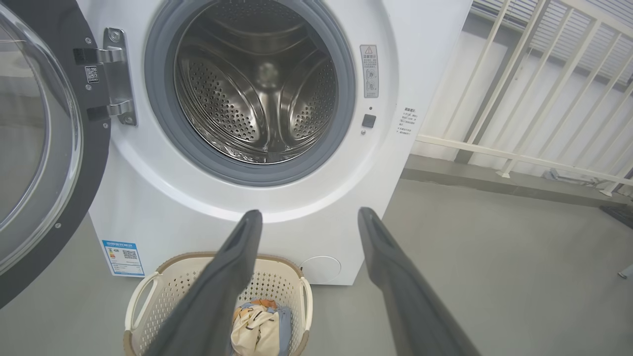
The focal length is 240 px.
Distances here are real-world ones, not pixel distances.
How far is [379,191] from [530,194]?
4.866 ft

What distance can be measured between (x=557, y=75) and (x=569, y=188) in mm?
757

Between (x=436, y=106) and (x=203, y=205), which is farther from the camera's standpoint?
(x=436, y=106)

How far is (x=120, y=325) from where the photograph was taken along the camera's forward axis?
17.65 inches

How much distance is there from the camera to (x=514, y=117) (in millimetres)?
1306

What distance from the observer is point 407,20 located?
1.102ft

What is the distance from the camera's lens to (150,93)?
353 millimetres

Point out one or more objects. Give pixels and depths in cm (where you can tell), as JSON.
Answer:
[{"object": "basket", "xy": [144, 297]}, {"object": "drum", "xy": [262, 98], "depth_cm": 65.6}, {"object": "open door", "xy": [50, 148]}]

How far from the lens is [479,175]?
1415 millimetres

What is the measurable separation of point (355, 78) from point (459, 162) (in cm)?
144.0

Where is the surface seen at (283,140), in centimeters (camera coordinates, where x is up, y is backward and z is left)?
(9.1, -69.9, 9.1)

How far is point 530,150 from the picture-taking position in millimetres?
1392

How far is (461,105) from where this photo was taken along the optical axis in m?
1.259

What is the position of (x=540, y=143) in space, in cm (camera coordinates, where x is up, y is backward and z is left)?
(17.1, -137.1, -131.3)

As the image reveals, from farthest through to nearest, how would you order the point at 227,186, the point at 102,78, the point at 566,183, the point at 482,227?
the point at 566,183 → the point at 482,227 → the point at 227,186 → the point at 102,78

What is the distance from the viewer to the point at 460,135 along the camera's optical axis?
55.43 inches

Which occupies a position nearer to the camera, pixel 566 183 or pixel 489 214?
pixel 489 214

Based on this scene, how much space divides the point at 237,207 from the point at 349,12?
38.1 centimetres
